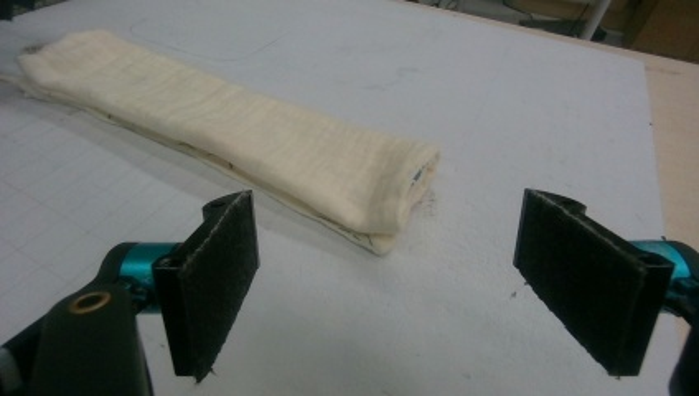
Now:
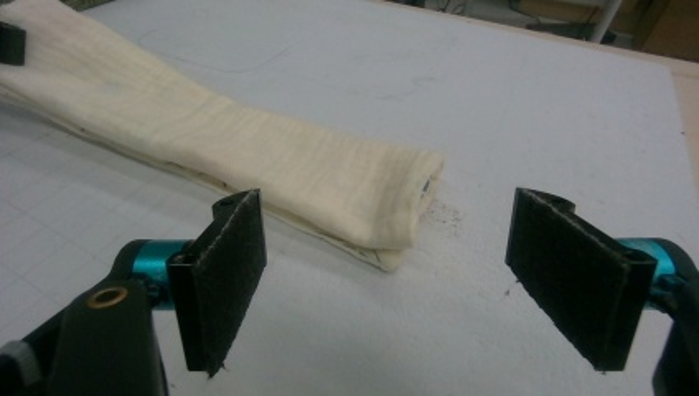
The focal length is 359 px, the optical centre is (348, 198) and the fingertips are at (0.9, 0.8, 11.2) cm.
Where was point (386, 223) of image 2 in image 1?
[378, 209]
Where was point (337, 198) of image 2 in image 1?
[334, 184]
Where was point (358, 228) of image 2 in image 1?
[352, 213]
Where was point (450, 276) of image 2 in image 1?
[440, 261]
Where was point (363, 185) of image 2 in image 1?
[360, 173]
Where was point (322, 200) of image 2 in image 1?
[320, 185]
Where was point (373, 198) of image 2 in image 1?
[368, 185]
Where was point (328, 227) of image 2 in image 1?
[324, 211]
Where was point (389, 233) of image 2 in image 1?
[380, 218]
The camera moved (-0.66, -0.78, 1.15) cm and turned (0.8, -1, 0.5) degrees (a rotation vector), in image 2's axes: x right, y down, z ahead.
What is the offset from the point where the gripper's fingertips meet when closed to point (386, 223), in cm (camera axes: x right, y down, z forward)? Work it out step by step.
In image 1: (378, 209)
Lens distortion: small
Corrected for the turn = (378, 209) rotated by (-0.8, 1, -0.5) degrees = (384, 214)
Parallax in y = 214 - 223 = -9 px, too small to triangulate
Depth ≈ 17.7 cm
Right of the camera = (x - centre x) * depth / focal length = (386 - 348) * 17.7 / 359 = 1.9 cm
Down from the camera = (y - centre y) * depth / focal length = (223 - 198) * 17.7 / 359 = 1.2 cm
From the fingertips = (right, down, depth) - fingertips = (1.9, 1.2, 17.7) - (0.9, 0.8, 11.2) = (1.0, 0.4, 6.5) cm
Between the fingers? no
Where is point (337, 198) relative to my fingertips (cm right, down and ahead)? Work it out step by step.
In image 1: (334, 184)
Lens distortion: small
Corrected for the turn = (334, 184) rotated by (-0.8, 1, -0.5) degrees = (340, 189)
Parallax in y = 189 - 198 = -9 px, too small to triangulate
Depth ≈ 19.3 cm
Right of the camera = (x - centre x) * depth / focal length = (337 - 348) * 19.3 / 359 = -0.6 cm
Down from the camera = (y - centre y) * depth / focal length = (198 - 198) * 19.3 / 359 = 0.0 cm
From the fingertips = (right, down, depth) - fingertips = (-0.6, 0.0, 19.3) - (0.9, 0.8, 11.2) = (-1.5, -0.8, 8.1) cm
Between the fingers? no
